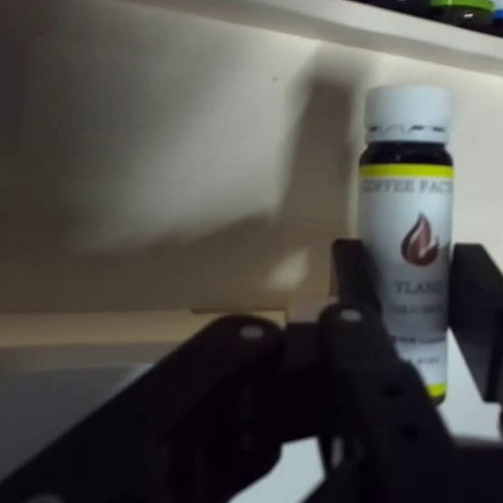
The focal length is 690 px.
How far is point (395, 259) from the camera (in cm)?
16.2
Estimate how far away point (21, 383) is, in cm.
17.0
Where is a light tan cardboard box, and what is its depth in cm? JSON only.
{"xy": [234, 0], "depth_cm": 16.8}
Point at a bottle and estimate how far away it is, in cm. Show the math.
Location: (405, 219)
Endpoints: (363, 243), (452, 244)
Apparent size = √((452 − 363)² + (244 − 243)²) = 89 px
True size ≈ 2.1 cm
Depth = focal length × true size ÷ apparent size = 690 × 2.1 ÷ 89 = 16.3 cm
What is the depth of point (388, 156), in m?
0.163
